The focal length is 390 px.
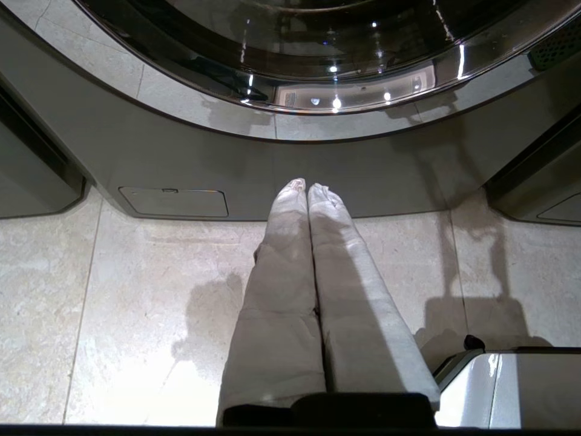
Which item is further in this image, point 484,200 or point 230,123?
point 484,200

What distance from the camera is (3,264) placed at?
0.67 m

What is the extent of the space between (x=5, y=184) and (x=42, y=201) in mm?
74

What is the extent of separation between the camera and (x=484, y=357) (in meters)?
0.43

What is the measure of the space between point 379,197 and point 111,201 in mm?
464

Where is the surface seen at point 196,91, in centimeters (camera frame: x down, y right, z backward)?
(-12.4, -9.2, -38.3)

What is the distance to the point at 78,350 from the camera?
2.077 feet

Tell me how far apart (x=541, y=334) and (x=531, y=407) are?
0.34m

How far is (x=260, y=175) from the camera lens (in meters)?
0.57

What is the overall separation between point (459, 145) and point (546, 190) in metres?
0.24

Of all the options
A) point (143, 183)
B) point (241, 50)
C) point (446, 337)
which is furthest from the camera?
point (446, 337)

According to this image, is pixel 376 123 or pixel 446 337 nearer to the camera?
pixel 376 123

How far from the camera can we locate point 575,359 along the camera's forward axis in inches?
16.94

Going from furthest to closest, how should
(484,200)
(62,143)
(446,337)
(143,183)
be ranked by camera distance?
(484,200), (446,337), (143,183), (62,143)

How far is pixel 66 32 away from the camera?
1.024ft

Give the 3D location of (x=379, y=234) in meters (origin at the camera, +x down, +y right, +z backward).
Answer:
(0.030, 0.168, -0.757)

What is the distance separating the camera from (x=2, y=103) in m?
0.47

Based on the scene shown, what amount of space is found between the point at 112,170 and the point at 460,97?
0.45 m

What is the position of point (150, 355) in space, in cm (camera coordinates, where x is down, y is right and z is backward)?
(22.9, -23.2, -64.0)

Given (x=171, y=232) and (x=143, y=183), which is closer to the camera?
(x=143, y=183)

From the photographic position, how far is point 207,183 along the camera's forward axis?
59.0 centimetres

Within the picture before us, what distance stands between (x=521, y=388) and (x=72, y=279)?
0.68 m

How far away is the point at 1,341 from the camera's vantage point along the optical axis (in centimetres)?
62.8
